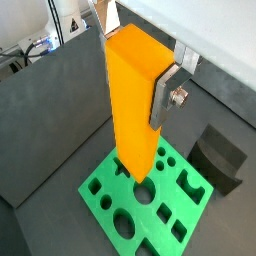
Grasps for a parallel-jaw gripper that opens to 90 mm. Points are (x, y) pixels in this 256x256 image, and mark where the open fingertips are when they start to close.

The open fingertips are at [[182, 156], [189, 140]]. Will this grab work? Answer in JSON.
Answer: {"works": false, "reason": "slips"}

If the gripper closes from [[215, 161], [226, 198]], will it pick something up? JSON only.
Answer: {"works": true}

